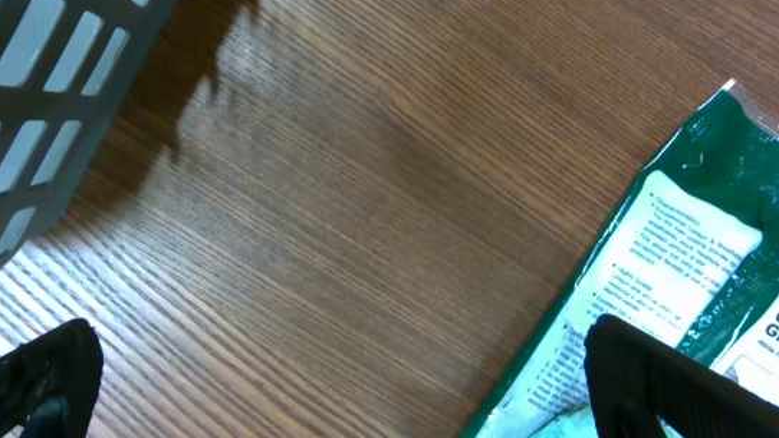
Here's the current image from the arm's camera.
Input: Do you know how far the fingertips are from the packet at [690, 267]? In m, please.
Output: Approximately 0.178 meters
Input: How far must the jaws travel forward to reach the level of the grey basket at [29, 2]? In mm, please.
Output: Approximately 62 millimeters
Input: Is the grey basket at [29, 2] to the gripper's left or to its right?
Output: Left
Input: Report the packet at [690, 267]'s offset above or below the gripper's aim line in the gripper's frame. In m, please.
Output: Down 0.047 meters
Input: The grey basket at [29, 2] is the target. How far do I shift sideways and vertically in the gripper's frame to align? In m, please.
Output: Left 0.085 meters; up 0.061 meters
